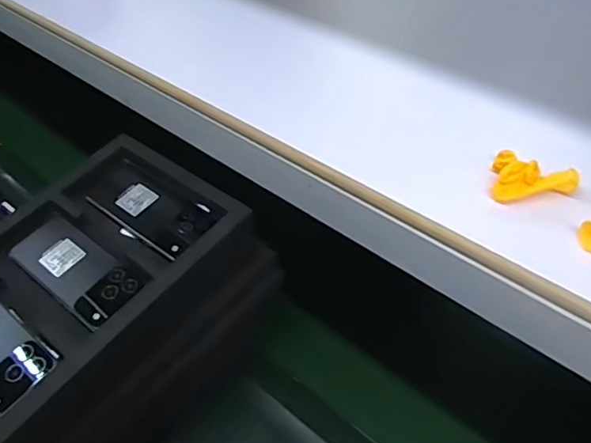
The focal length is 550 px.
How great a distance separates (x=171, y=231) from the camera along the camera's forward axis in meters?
0.61

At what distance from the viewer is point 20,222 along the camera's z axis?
591mm

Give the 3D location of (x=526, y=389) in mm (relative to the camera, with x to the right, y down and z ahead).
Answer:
(323, 241, 856)

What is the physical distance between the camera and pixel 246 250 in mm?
627

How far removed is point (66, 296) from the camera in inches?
21.28

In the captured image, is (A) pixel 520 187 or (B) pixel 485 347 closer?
(A) pixel 520 187

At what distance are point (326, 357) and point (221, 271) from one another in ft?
1.20

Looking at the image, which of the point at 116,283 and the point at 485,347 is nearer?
the point at 116,283

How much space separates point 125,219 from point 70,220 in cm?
6.3

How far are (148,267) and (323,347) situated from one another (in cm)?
42.8

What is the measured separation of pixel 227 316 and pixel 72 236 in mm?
207

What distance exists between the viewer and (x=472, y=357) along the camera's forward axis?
89.1 cm

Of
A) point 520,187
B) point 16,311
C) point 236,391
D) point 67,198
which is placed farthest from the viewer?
point 236,391

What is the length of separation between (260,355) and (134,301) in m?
0.38

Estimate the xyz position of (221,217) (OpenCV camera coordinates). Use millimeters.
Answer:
(-85, -5, 609)

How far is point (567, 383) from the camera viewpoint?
832mm

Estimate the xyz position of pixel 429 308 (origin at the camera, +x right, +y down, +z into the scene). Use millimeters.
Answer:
(204, 136, 905)

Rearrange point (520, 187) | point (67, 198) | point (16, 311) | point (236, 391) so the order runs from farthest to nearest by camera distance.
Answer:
point (236, 391) → point (67, 198) → point (16, 311) → point (520, 187)

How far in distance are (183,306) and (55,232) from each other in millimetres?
172

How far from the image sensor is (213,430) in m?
0.81

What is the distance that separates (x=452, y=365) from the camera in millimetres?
896

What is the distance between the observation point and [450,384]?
89.5 cm

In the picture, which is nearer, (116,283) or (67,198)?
(116,283)
